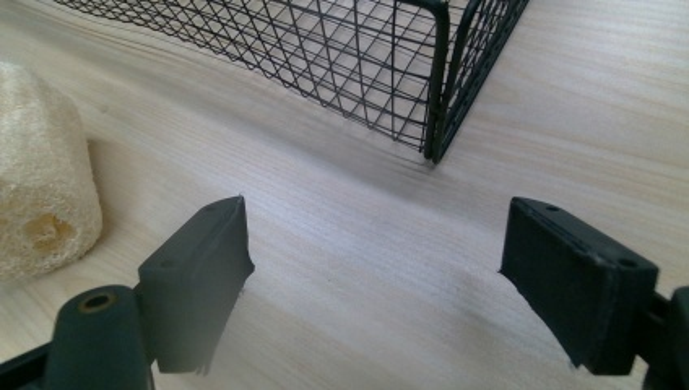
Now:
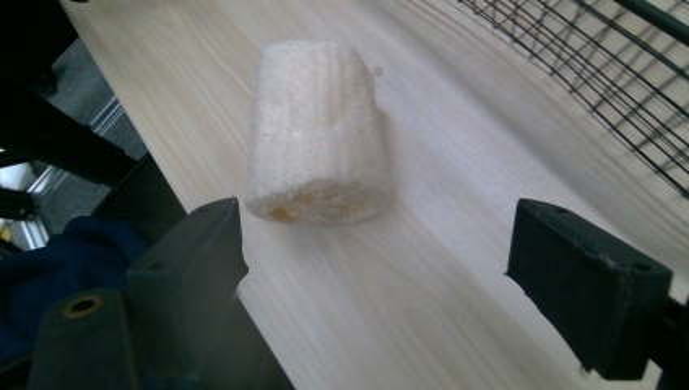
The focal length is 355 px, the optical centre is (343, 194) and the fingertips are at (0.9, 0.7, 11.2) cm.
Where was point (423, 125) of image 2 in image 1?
[146, 140]
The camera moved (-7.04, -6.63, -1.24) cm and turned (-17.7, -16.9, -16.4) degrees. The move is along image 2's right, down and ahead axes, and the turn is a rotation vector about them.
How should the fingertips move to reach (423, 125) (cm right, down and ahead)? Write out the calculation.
Same point in image 1: (146, 140)
Lens distortion: small
Corrected for the turn = (146, 140) rotated by (17.7, 16.9, 16.4) degrees = (290, -10)
Shift in y = -10 - 125 = -135 px
Pixels from centre = -10 - 194 = -204 px
Depth = (focal length · move down - pixels from centre · move ahead) / shift = (355 · (-6.63) - (-204) · (-1.24)) / (-135) = (-2353.65 - 252.96) / (-135) = -2606.61 / (-135) = 19.3 cm
Right of the camera = (x - centre x) · depth / focal length = (423 - 343) · 19.3 / 355 = 4.3 cm
Down from the camera = (y - centre y) · depth / focal length = (125 - 194) · 19.3 / 355 = -3.8 cm
From the fingertips = (right, down, depth) - fingertips = (4.3, -3.8, 19.3) - (0.9, 0.7, 11.2) = (3.4, -4.5, 8.1) cm
Would the fingertips close on that exact spot? no
